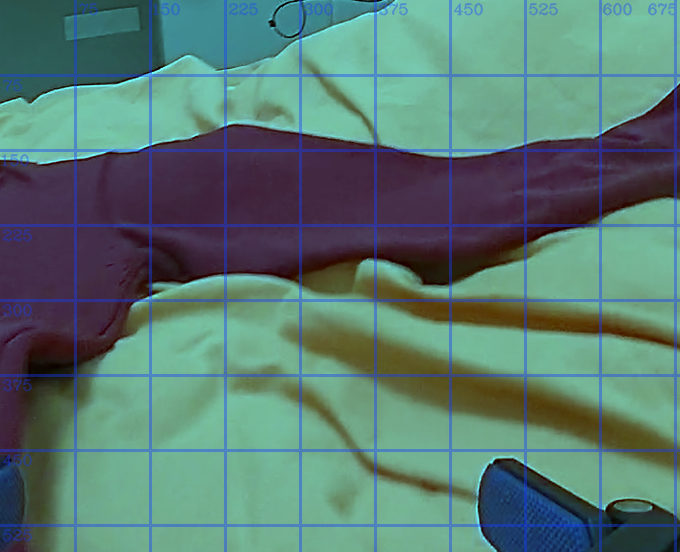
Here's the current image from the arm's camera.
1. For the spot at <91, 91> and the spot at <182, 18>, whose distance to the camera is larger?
The spot at <182, 18> is more distant.
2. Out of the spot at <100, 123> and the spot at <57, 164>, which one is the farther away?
The spot at <100, 123> is farther.
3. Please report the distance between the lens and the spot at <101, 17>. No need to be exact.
It's roughly 217 centimeters from the lens.
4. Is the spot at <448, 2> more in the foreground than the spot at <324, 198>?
no
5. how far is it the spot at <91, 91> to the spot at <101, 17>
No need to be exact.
Approximately 168 centimeters.
